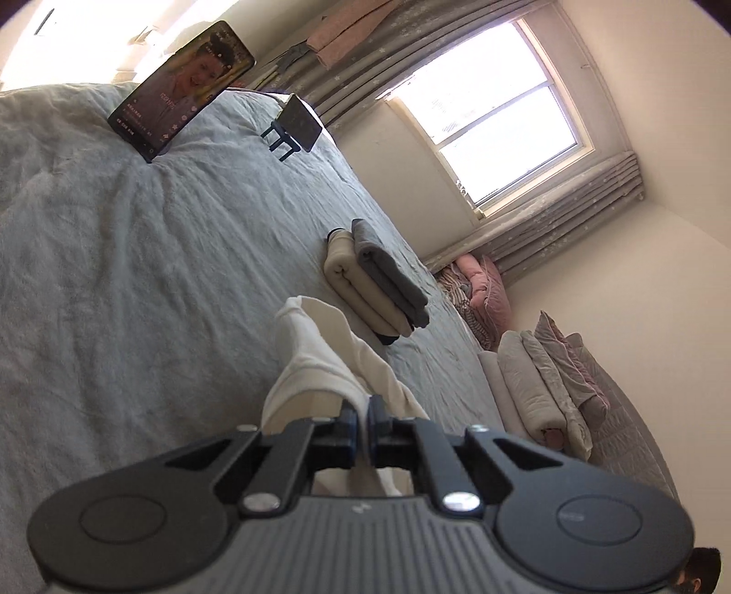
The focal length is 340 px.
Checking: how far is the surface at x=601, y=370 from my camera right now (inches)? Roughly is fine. Approximately 65 inches.
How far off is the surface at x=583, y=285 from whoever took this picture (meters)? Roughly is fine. Approximately 2.22 meters.
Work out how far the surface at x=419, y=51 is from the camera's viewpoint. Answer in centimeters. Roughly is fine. Approximately 170 centimeters.
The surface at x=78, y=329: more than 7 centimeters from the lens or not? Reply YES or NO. YES.
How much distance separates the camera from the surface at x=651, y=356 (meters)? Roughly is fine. Approximately 1.47 meters.
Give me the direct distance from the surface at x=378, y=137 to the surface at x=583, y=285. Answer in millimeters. Approximately 1890 millimeters.
